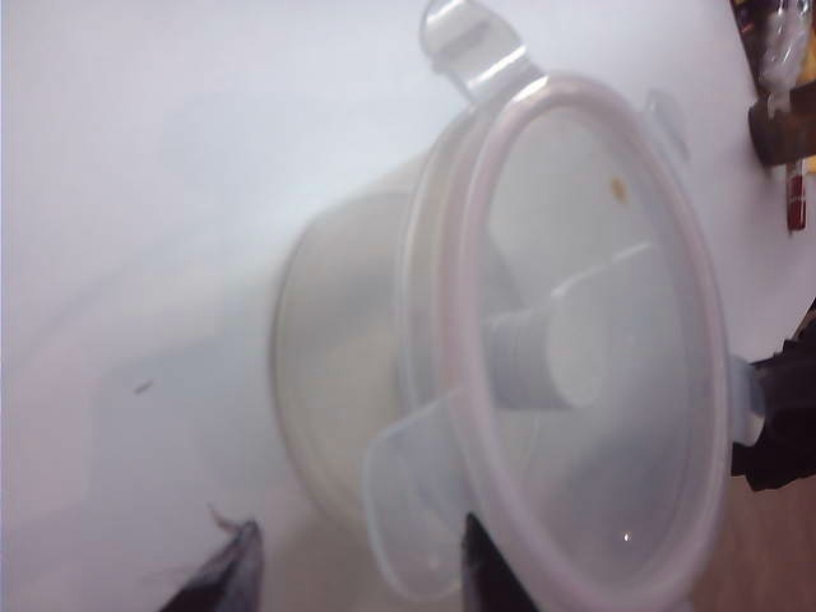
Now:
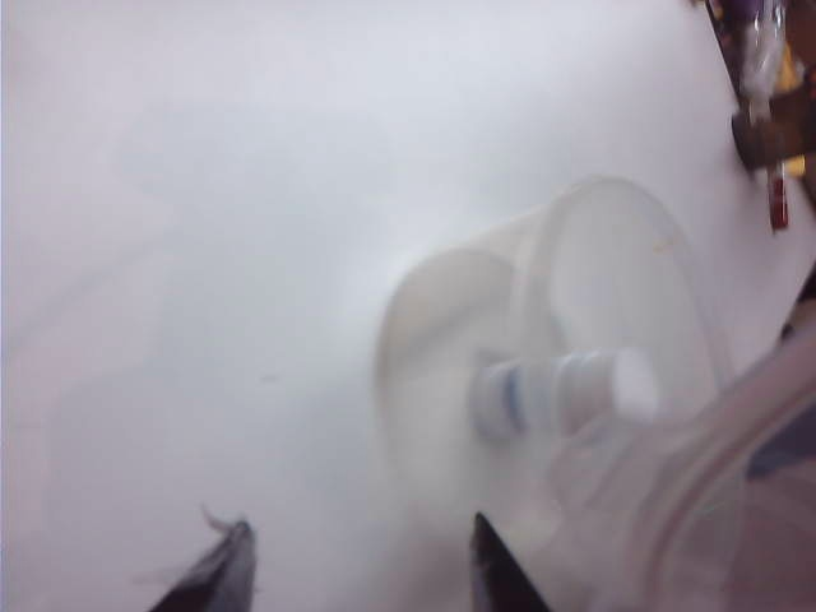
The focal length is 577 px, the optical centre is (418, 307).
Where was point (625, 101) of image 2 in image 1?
[626, 84]
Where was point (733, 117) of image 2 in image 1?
[751, 109]
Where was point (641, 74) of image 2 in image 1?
[648, 56]
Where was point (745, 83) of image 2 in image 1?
[765, 73]
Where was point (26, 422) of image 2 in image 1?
out of view
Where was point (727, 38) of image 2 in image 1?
[748, 27]
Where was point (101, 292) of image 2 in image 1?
out of view
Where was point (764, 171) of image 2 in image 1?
[782, 168]
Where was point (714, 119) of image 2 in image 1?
[729, 109]
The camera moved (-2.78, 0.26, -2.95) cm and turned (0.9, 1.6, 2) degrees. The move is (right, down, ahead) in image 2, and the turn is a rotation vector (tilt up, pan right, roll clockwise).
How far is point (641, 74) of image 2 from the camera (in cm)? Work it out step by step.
Same point in image 1: (648, 56)
Lens distortion: small
With the camera's turn undone = (648, 56) rotated by (-0.9, -1.6, -2) degrees = (620, 62)
Parallax in x = 620 - 641 = -21 px
Pixels from centre = 620 - 418 = 202 px
Depth = (focal length * move right - pixels from centre * move ahead) / parallax = (577 * (-2.78) - 202 * (-2.95)) / (-21) = (-1604.06 - (-595.9)) / (-21) = -1008.16 / (-21) = 48.0 cm
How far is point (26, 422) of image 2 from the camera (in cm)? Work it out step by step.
Same point in image 1: out of view, so can't triangulate
Depth: about 13.6 cm
